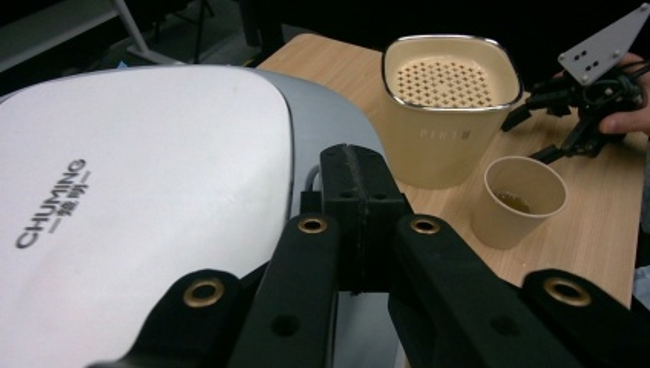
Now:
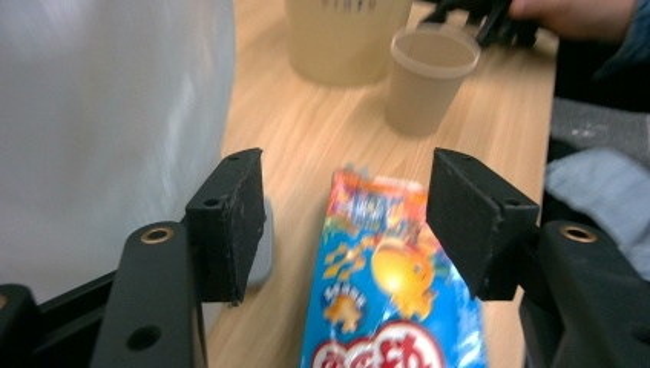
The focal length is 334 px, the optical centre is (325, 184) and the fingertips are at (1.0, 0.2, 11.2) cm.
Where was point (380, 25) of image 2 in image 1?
[468, 148]
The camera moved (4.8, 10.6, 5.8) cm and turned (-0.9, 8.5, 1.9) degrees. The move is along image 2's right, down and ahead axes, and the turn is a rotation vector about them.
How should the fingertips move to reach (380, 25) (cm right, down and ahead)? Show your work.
Same point in image 1: (468, 148)
Lens distortion: small
Without the rotation = (468, 148) rotated by (0.9, -8.5, -1.9) degrees = (411, 141)
Disparity in y = 141 - 25 = 116 px
Pixels from centre = 141 - 184 = -43 px
Depth = (focal length * move down - pixels from centre * move ahead) / disparity = (334 * 10.6 - (-43) * 5.8) / 116 = (3540.4 - (-249.4)) / 116 = 3789.8 / 116 = 32.7 cm
Right of the camera ~ 5.5 cm
Down from the camera ~ -15.7 cm
Offset = (right, down, depth) - fingertips = (5.5, -15.7, 32.7) - (1.0, 0.2, 11.2) = (4.5, -15.9, 21.5) cm
If I closed now, would that point be between the fingertips? no
